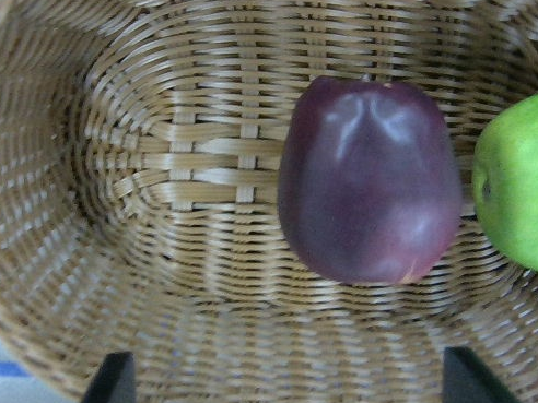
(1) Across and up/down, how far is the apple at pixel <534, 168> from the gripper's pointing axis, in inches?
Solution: 3.9 to the right; 2.2 up
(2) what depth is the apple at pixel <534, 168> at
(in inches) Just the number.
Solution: 7.8
